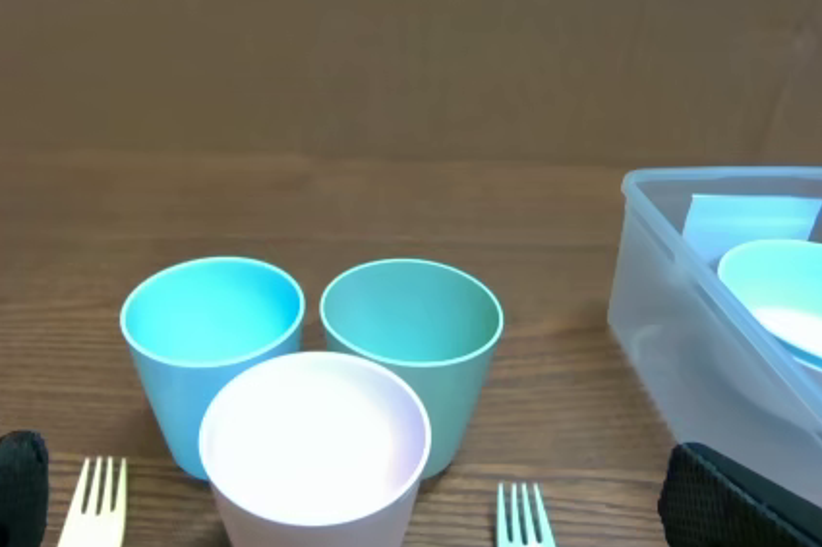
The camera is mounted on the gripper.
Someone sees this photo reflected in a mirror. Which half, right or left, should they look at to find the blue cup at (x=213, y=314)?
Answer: right
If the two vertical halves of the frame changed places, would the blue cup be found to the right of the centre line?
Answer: yes
